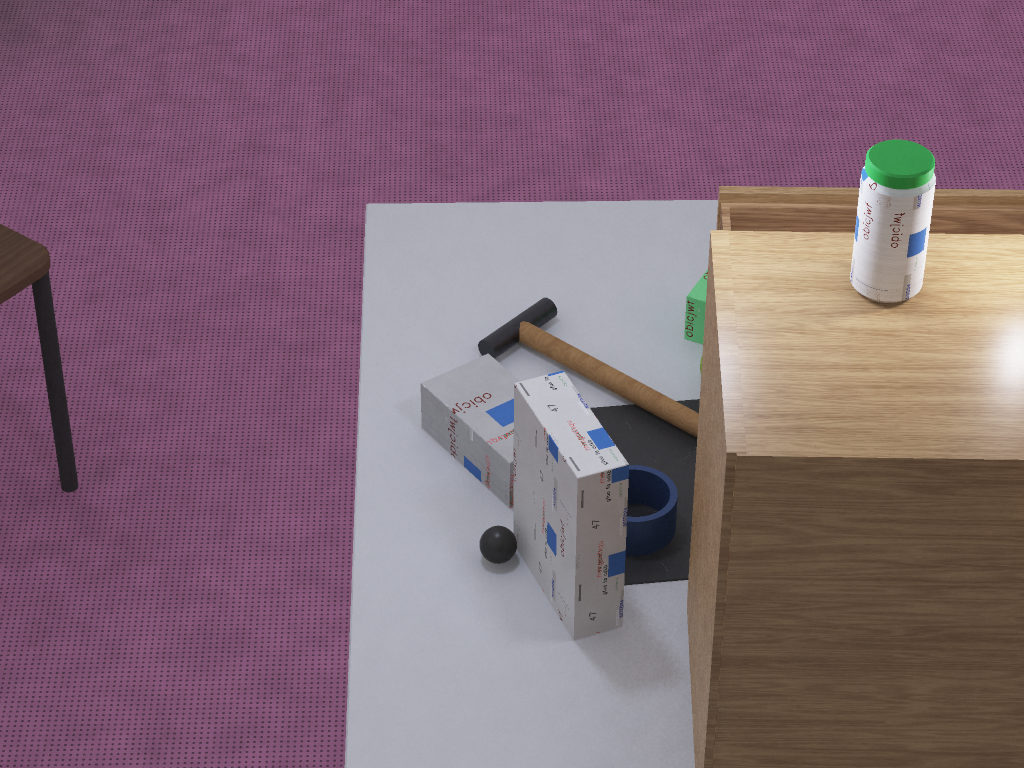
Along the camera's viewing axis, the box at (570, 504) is 8.1 feet out.
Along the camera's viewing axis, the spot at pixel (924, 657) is 7.2 feet out.
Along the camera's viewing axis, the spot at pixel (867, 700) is 7.3 feet out.
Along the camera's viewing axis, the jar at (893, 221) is 7.1 feet out.
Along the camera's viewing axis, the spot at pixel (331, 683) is 12.2 feet out.
